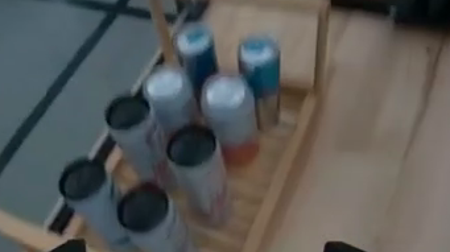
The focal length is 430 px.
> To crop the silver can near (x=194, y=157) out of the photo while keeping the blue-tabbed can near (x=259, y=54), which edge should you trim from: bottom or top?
bottom
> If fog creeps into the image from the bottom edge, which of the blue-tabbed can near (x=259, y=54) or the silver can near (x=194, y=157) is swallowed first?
the silver can
